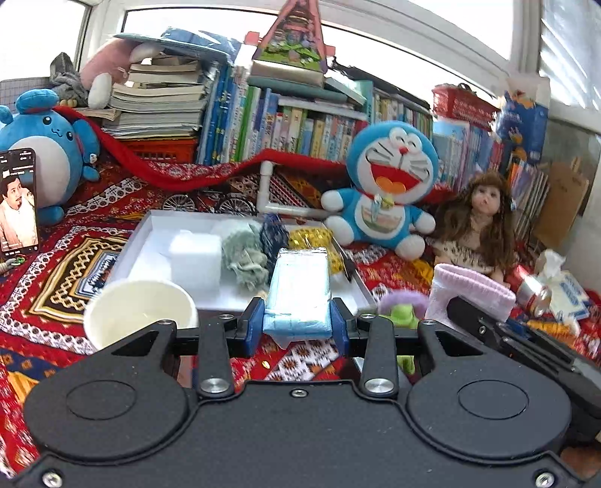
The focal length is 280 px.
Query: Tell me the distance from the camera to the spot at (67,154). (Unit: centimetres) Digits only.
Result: 34.9
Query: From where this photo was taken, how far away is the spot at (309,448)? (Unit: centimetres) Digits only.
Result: 4.1
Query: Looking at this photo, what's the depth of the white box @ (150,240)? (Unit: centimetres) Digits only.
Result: 38.8
